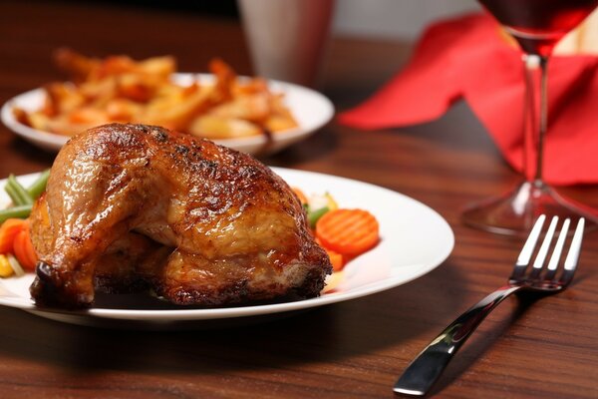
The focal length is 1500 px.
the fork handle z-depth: 27.9 inches
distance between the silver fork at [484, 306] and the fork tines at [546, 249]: 3.9 inches
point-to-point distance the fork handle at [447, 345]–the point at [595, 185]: 15.6 inches
